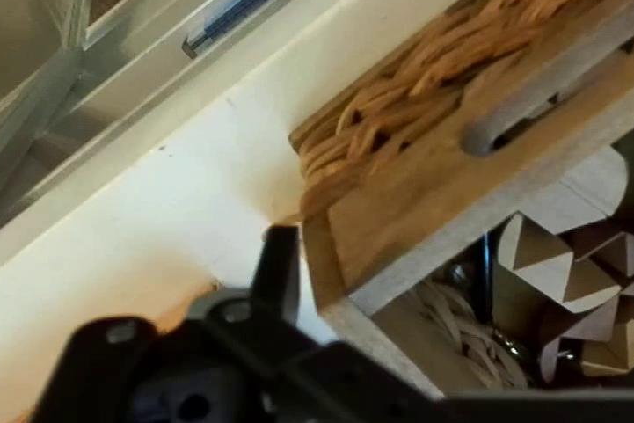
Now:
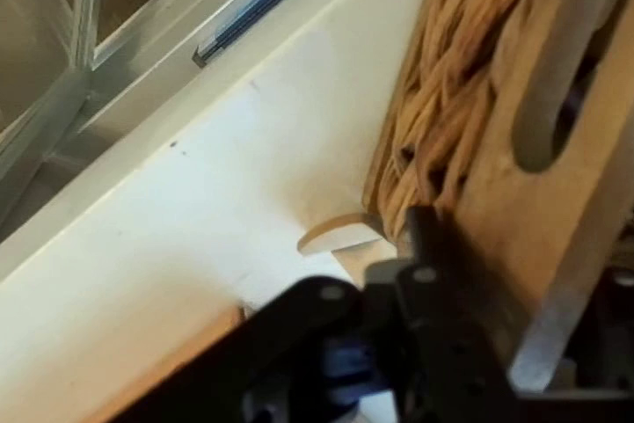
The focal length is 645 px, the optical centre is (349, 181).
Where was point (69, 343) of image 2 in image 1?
[69, 309]
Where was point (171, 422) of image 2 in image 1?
on the gripper
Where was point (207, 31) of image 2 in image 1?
[197, 20]
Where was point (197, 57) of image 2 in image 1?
[186, 46]
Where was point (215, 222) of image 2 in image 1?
[196, 213]
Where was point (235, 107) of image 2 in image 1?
[214, 119]
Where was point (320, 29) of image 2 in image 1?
[286, 59]
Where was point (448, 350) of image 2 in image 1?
on the gripper
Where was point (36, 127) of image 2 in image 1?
[29, 106]
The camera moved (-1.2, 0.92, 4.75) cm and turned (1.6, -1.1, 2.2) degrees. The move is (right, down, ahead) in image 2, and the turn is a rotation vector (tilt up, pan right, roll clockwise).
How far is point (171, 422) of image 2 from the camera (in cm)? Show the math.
Match in image 1: it moves with the camera, so can't triangulate
Depth by eye ≈ 8.8 cm
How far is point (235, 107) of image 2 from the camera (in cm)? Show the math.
Match in image 1: (214, 119)
Lens distortion: small
With the camera's turn undone = (214, 119) rotated by (-1.6, 1.1, -2.2) degrees = (225, 142)
Shift in y = 142 - 107 = 35 px
Pixels from centre = 142 - 181 = -39 px
Depth = (focal length × move down - pixels from centre × move ahead) / shift = (645 × 0.92 - (-39) × 4.75) / 35 = (593.4 - (-185.25)) / 35 = 778.65 / 35 = 22.2 cm
